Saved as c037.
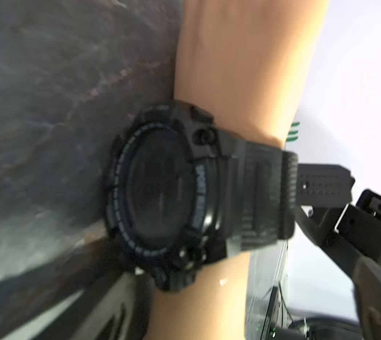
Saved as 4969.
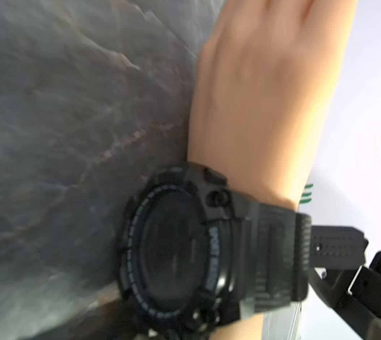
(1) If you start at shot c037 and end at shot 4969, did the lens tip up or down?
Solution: Up
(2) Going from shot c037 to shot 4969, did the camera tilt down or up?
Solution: Up
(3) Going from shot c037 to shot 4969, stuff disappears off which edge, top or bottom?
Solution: Bottom
